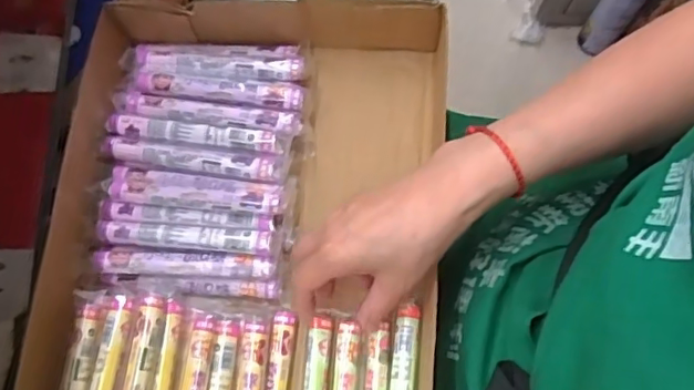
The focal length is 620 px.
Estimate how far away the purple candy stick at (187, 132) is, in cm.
50.0
